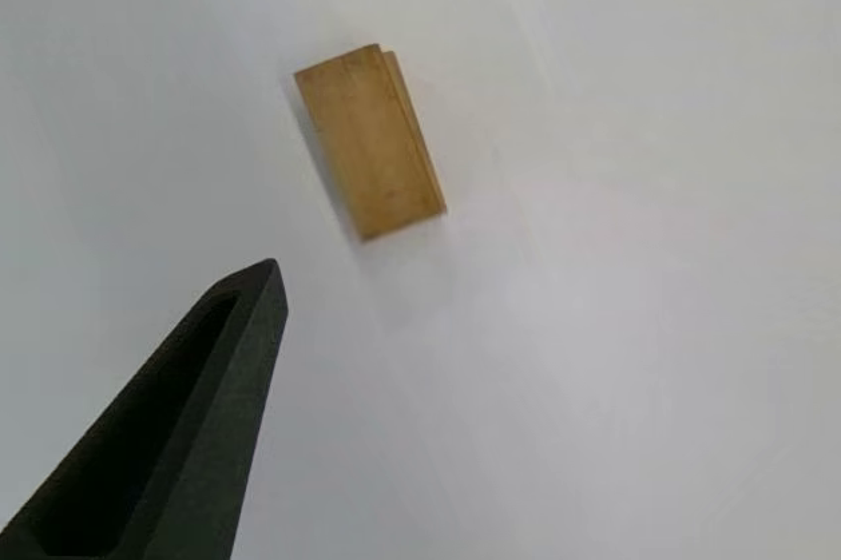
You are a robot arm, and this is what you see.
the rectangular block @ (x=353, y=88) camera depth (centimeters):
30.8
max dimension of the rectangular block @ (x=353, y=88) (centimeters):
6.3
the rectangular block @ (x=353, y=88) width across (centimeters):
3.5
